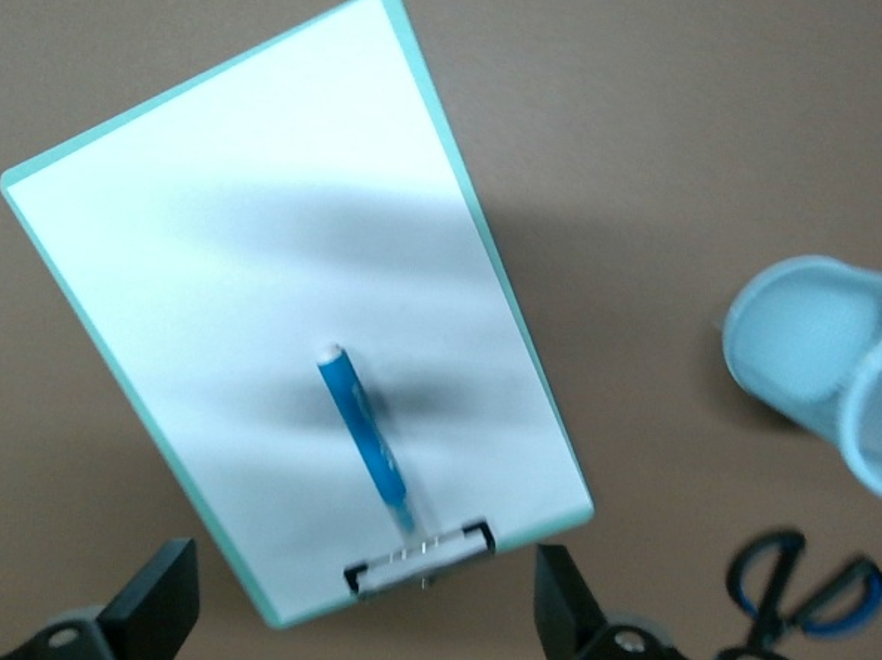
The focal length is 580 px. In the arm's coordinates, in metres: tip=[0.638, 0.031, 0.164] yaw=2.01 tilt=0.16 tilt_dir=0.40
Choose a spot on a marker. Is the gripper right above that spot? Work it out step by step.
Marker: pixel (365, 436)
Spot straight below the gripper: (388, 376)
Gap right in the image ≈ -0.013 m
Gap up in the image ≈ -0.030 m
Image right, in the arm's axes = (cos(yaw), sin(yaw)) = (cos(2.01), sin(2.01)) = (-0.425, 0.905)
Image up, in the arm's axes = (-sin(yaw), cos(yaw)) = (-0.905, -0.425)
Move = gap right × image right + gap up × image up = -0.013 × (-0.425, 0.905) + (-0.030) × (-0.905, -0.425) = (0.033, 0.001) m
Target = tip + move = (0.638, 0.031) + (0.033, 0.001) = (0.671, 0.032) m
Length of the move = √(0.033² + 0.001²) = 0.033 m
Lined up (within 0.02 m)? 0.033 ≥ 0.02, so no
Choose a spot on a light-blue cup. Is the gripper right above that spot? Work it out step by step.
Light-blue cup: pixel (815, 347)
Spot straight below the gripper: (388, 376)
Gap right in the image ≈ 0.234 m
Gap up in the image ≈ 0.017 m
Image right, in the arm's axes = (cos(yaw), sin(yaw)) = (cos(2.01), sin(2.01)) = (-0.425, 0.905)
Image up, in the arm's axes = (-sin(yaw), cos(yaw)) = (-0.905, -0.425)
Move = gap right × image right + gap up × image up = 0.234 × (-0.425, 0.905) + 0.017 × (-0.905, -0.425) = (-0.115, 0.205) m
Target = tip + move = (0.638, 0.031) + (-0.115, 0.205) = (0.523, 0.236) m
Length of the move = √((-0.115)² + 0.205²) = 0.235 m
Lined up (within 0.02 m)? 0.235 ≥ 0.02, so no
